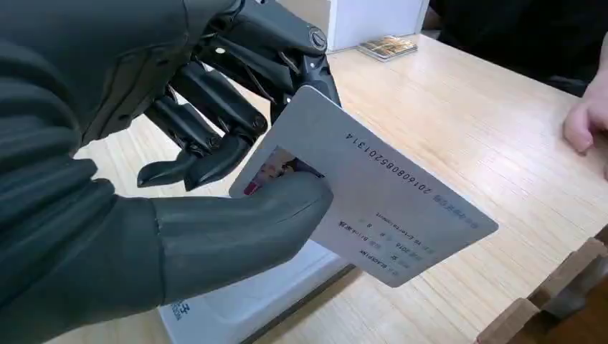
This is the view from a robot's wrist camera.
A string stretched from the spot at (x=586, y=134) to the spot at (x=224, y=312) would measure 0.40m.
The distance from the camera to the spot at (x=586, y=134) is 0.33m.
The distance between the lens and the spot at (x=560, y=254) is 0.22m.
